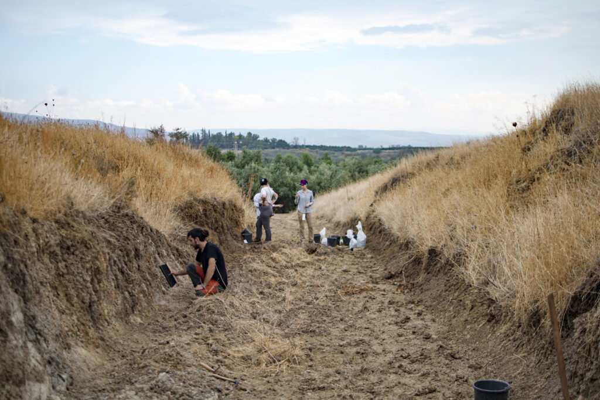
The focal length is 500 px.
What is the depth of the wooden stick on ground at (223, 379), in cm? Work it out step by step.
Opposite edges: (207, 374), (239, 382)
True size ≈ 34.9 cm
Size in pixels = sqrt((239 - 207)^2 + (382 - 374)^2) = 33 px
Distance = focal length * true size / size in pixels = 500 * 34.9 / 33 = 528.8 cm
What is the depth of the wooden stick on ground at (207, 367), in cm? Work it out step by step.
Opposite edges: (199, 362), (214, 372)
True size ≈ 19.2 cm
Size in pixels = sqrt((214 - 199)^2 + (372 - 362)^2) = 18 px
Distance = focal length * true size / size in pixels = 500 * 19.2 / 18 = 533.3 cm
